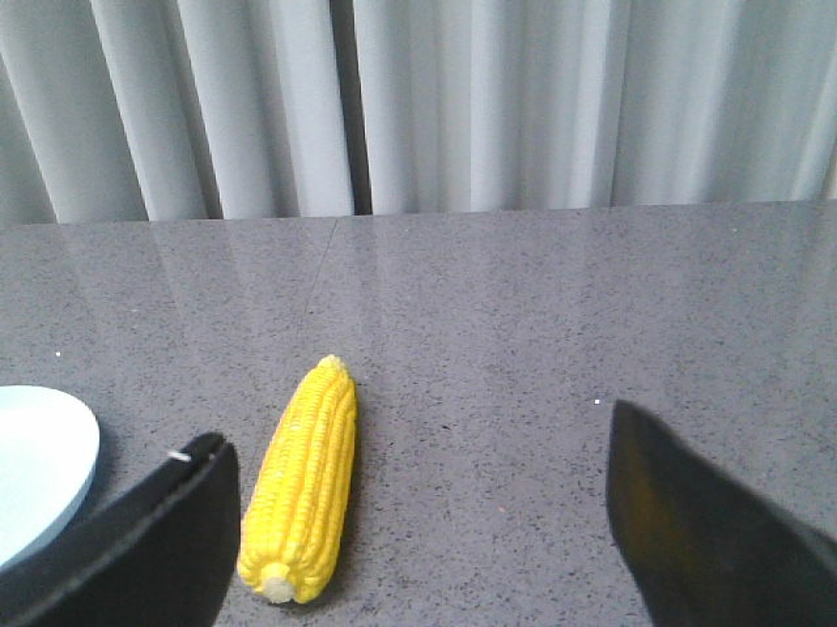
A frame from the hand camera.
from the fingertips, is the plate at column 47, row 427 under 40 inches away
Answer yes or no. yes
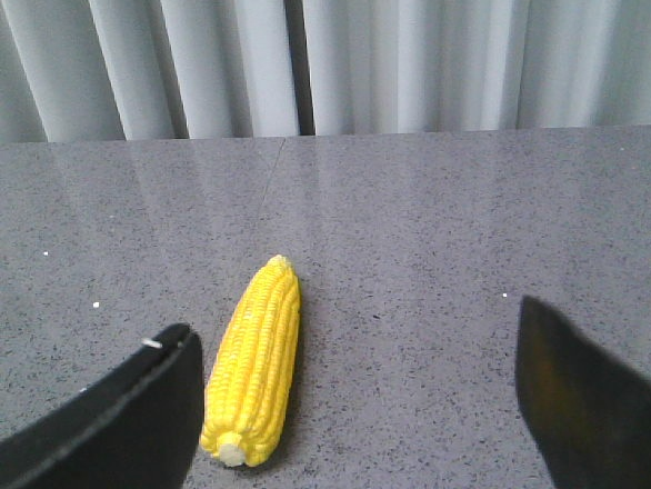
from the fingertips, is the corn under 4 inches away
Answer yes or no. no
